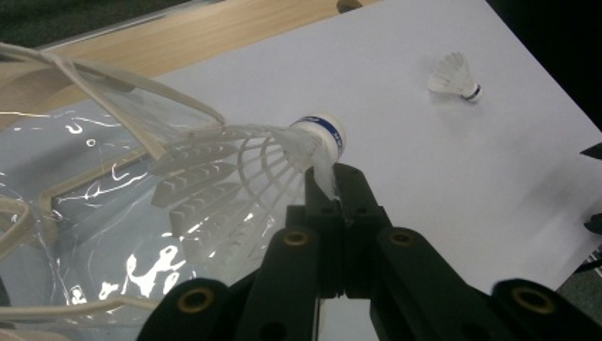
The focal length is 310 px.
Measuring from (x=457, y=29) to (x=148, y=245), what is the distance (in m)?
0.580

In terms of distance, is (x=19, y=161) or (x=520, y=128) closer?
(x=19, y=161)

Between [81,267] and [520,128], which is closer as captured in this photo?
[81,267]

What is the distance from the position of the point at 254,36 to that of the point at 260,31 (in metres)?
0.012

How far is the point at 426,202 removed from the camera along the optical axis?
0.411 metres

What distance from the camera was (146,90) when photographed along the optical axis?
24.5cm

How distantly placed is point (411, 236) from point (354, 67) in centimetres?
42.6

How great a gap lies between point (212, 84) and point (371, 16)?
28.7cm

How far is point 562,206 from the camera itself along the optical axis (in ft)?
1.479

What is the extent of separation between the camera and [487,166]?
0.449m

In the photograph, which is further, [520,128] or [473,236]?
[520,128]

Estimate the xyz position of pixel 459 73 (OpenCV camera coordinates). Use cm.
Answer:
(23.0, -14.2, 44.6)

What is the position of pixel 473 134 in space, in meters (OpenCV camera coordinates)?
(0.261, -0.055, 0.464)

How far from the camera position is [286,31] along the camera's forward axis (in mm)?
455

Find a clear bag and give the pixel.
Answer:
[85, 213]

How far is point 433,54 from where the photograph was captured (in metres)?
0.502

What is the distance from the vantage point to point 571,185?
1.530 feet

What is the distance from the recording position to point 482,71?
0.509 metres
